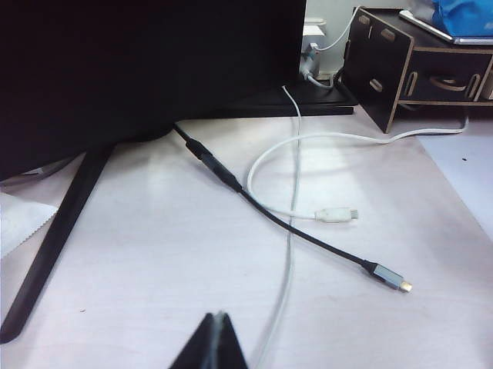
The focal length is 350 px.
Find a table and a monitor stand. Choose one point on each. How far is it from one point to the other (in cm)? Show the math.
Table: at (155, 254), depth: about 28.3 cm
Monitor stand: at (54, 231), depth: about 29.1 cm
Offset in the image plane: about 8.7 cm
Depth offset = 29.1 - 28.3 = 0.8 cm
Distance = sqrt(offset in the image plane^2 + depth offset^2) = sqrt(8.7^2 + 0.8^2) = 8.7 cm
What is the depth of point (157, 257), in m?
0.28
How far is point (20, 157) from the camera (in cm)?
28.5
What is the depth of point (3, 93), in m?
0.25
